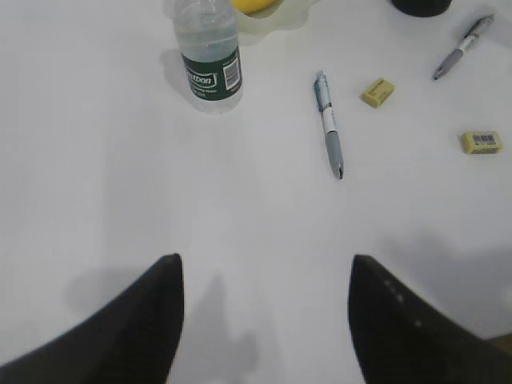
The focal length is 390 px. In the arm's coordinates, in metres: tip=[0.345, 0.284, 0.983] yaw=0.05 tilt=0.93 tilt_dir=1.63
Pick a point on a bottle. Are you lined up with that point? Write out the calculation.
Bottle: pixel (205, 23)
Going straight down, the gripper lands at: (265, 368)
Gap right in the picture ≈ -0.051 m
Gap up in the picture ≈ 0.262 m
Picture right, in the arm's axes = (cos(yaw), sin(yaw)) = (cos(0.05), sin(0.05)) = (0.999, 0.050)
Picture up, in the arm's axes = (-sin(yaw), cos(yaw)) = (-0.050, 0.999)
Move = gap right · picture right + gap up · picture up = -0.051 · (0.999, 0.050) + 0.262 · (-0.050, 0.999) = (-0.064, 0.259) m
New position = tip + move = (0.345, 0.284) + (-0.064, 0.259) = (0.281, 0.543) m
Length of the move = √((-0.064)² + 0.259²) = 0.267 m
Lined up (within 0.02 m)? 0.267 ≥ 0.02, so no
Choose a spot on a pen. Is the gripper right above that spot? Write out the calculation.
Pen: pixel (322, 94)
Going straight down, the gripper lands at: (265, 368)
Gap right in the picture ≈ 0.066 m
Gap up in the picture ≈ 0.271 m
Picture right, in the arm's axes = (cos(yaw), sin(yaw)) = (cos(0.05), sin(0.05)) = (0.999, 0.050)
Picture up, in the arm's axes = (-sin(yaw), cos(yaw)) = (-0.050, 0.999)
Move = gap right · picture right + gap up · picture up = 0.066 · (0.999, 0.050) + 0.271 · (-0.050, 0.999) = (0.052, 0.274) m
New position = tip + move = (0.345, 0.284) + (0.052, 0.274) = (0.397, 0.558) m
Length of the move = √(0.052² + 0.274²) = 0.279 m
Lined up (within 0.02 m)? 0.279 ≥ 0.02, so no
